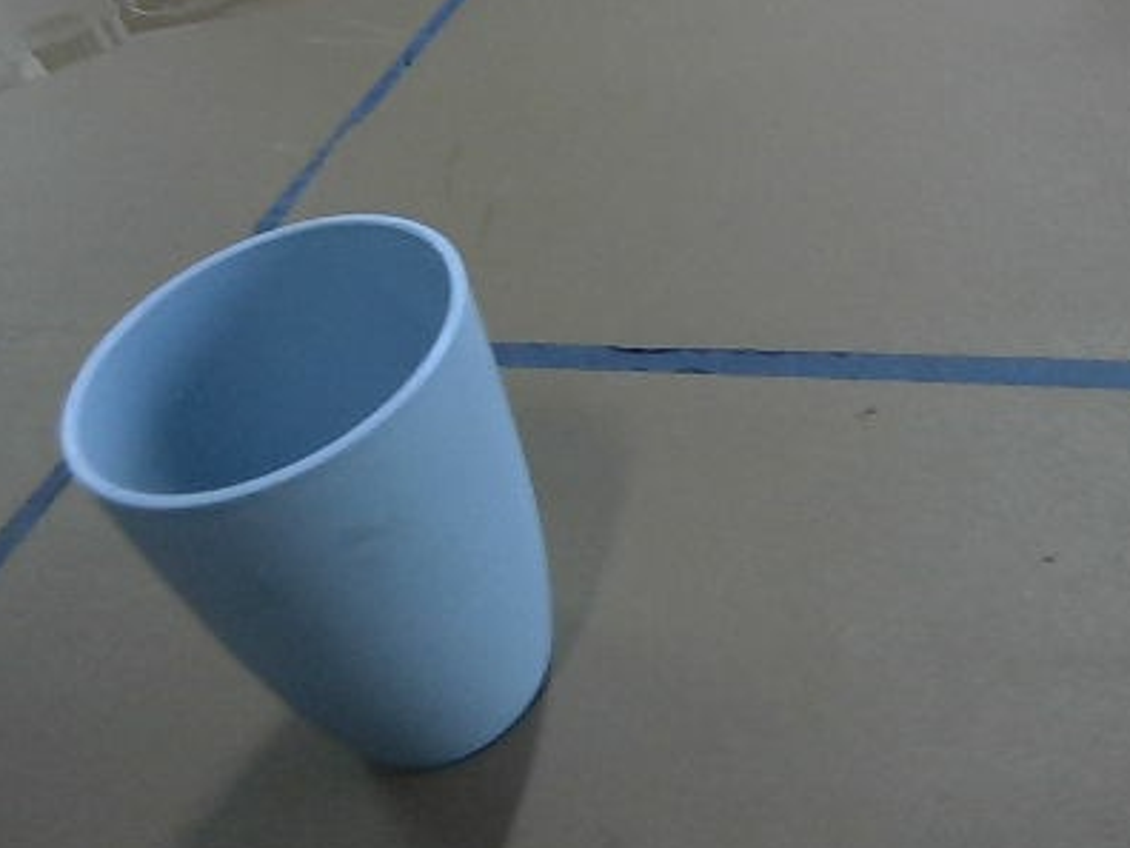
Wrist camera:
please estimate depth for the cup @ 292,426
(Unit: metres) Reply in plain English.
From the viewpoint of this photo, the cup @ 292,426 is 0.29 metres away.
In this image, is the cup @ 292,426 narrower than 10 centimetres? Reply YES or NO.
YES.
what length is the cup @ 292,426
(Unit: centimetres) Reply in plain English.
In real life, the cup @ 292,426 is about 12 centimetres long.
